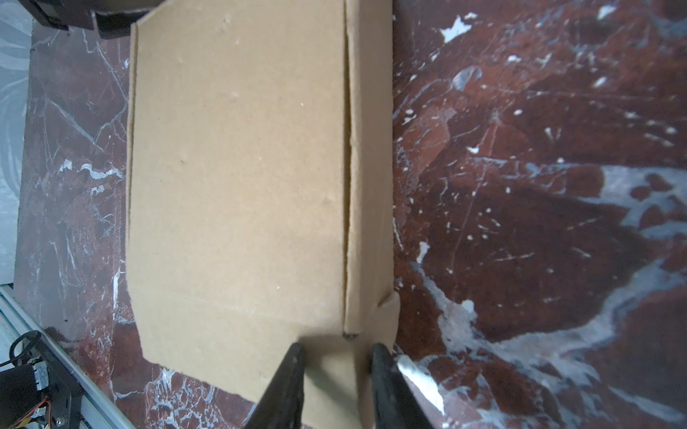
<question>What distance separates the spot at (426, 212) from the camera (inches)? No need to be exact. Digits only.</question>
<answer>5</answer>
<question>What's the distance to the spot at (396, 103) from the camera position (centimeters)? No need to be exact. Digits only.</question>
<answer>13</answer>
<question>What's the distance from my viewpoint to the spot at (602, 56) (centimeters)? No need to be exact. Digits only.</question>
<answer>9</answer>
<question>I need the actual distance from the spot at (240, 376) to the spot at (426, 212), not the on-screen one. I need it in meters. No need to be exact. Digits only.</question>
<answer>0.11</answer>
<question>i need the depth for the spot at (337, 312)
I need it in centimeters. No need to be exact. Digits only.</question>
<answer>8</answer>
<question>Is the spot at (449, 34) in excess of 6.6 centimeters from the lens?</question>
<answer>Yes.</answer>
